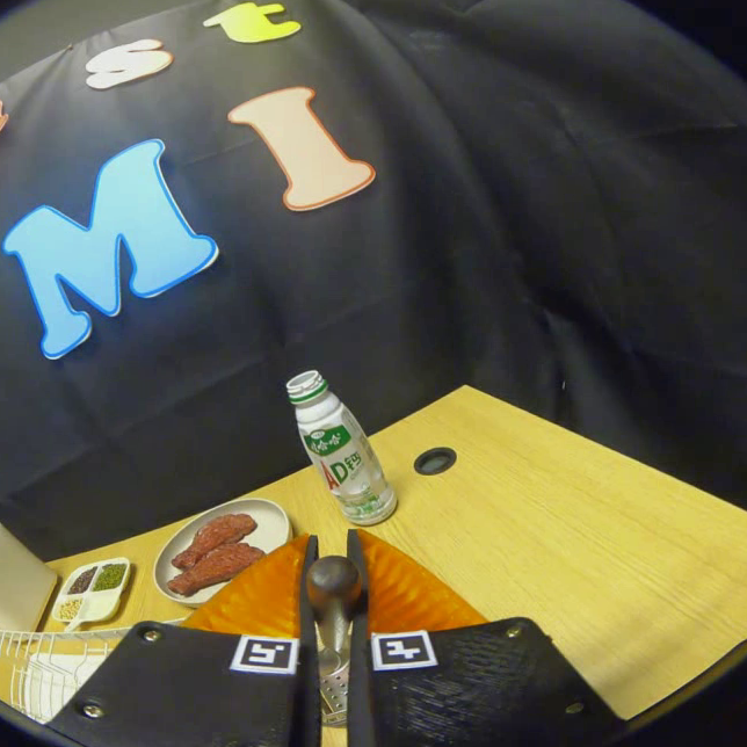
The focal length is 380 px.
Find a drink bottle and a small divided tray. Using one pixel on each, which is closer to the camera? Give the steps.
Drink bottle: at (342, 451), depth ≈ 35.3 cm
Small divided tray: at (93, 590), depth ≈ 39.8 cm
Depths: 35.3 < 39.8
Closer: drink bottle
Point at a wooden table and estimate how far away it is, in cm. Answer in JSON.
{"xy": [602, 556], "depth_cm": 21.2}
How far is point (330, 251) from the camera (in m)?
0.579
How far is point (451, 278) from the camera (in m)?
0.629
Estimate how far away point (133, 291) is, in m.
0.539
